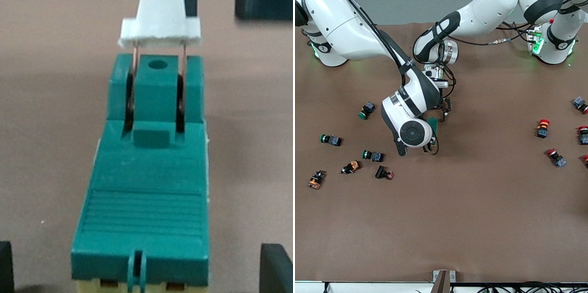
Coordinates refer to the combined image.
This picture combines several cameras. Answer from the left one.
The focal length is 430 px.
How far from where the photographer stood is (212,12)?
36.2 centimetres

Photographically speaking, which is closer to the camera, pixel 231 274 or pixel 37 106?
pixel 231 274

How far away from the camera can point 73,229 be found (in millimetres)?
176

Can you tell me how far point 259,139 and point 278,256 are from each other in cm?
9.1

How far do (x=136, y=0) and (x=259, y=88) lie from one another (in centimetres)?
18.1

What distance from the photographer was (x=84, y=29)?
13.17 inches

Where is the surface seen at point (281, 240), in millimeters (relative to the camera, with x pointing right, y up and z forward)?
(54, -37, 170)

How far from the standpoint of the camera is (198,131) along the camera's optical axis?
173 millimetres

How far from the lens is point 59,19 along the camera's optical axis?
13.82 inches

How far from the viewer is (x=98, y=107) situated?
24.6cm

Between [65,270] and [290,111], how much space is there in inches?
6.01

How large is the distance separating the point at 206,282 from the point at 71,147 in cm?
11.0

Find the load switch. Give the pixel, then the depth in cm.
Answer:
(143, 190), 14.8 cm

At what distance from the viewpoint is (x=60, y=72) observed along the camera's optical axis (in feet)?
0.915

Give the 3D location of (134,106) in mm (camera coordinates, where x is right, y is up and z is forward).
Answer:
(-5, 17, 177)

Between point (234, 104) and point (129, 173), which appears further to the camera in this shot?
point (234, 104)

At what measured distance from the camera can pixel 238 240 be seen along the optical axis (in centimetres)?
17.0
